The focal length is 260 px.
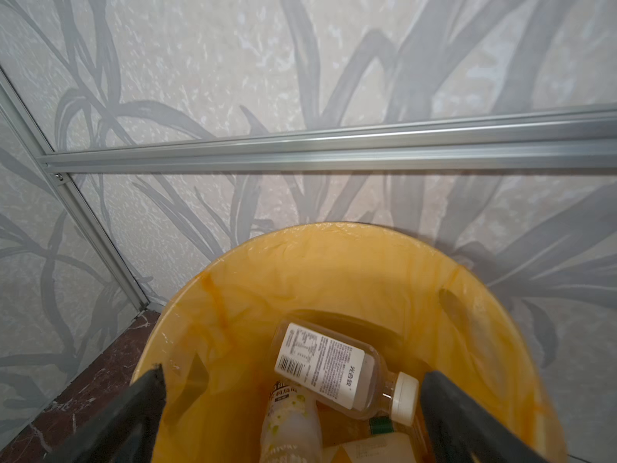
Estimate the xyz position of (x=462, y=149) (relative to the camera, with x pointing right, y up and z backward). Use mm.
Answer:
(114, 58, -206)

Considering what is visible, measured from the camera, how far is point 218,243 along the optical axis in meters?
0.452

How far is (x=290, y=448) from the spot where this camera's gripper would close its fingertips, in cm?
19.5

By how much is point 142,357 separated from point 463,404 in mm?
207

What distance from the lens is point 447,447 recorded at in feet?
0.275

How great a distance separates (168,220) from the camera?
47.5cm

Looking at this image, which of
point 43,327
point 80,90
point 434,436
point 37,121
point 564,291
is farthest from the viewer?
point 43,327

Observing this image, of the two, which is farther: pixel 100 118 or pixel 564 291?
pixel 100 118

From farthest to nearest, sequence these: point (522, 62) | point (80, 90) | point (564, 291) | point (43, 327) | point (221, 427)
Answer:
point (43, 327) > point (80, 90) > point (564, 291) > point (221, 427) > point (522, 62)

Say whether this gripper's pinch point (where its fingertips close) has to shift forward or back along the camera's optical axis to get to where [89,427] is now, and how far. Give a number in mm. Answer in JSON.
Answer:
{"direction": "back", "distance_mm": 31}

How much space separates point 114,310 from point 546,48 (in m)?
0.888

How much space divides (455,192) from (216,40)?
0.278 metres

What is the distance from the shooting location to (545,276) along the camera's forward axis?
0.871 ft

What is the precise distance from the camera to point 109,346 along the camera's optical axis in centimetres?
58.8

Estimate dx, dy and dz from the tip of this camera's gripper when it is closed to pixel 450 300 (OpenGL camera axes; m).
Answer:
(0.129, -0.004, -0.140)

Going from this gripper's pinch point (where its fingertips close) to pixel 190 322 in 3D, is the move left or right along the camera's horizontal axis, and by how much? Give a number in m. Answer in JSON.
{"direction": "left", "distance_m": 0.103}

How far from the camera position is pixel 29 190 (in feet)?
1.618

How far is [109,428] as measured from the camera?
0.063m

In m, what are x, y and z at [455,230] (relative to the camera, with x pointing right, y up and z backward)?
(0.147, 0.000, -0.276)

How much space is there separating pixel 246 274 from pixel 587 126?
11.55 inches

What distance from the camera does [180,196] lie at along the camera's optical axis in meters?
0.424

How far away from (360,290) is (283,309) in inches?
4.01

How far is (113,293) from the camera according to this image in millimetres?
659

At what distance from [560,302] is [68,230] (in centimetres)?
85.0

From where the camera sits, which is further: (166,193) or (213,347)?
(166,193)

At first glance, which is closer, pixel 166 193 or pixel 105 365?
pixel 166 193

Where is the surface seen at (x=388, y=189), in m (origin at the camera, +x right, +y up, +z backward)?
(0.082, 0.041, -0.280)
